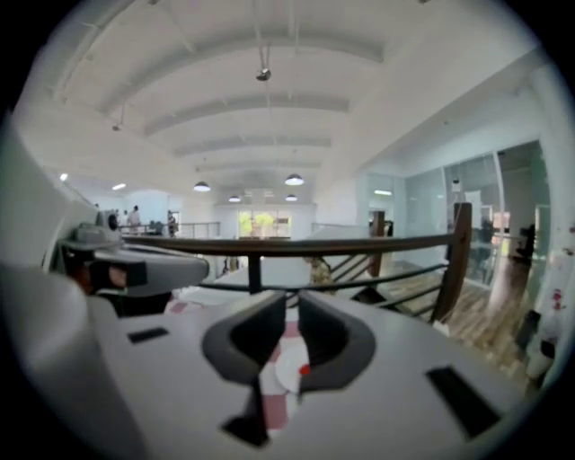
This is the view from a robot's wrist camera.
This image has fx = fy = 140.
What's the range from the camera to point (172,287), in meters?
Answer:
About 0.09 metres.
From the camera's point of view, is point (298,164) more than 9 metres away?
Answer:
No.
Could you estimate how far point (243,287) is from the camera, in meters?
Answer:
About 0.60 metres.
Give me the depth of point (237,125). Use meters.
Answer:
About 3.06 metres.
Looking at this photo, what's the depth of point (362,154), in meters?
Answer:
About 2.20 metres.
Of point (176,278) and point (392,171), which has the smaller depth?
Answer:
Point (176,278).
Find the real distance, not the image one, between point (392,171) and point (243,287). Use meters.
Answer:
About 4.13 metres.
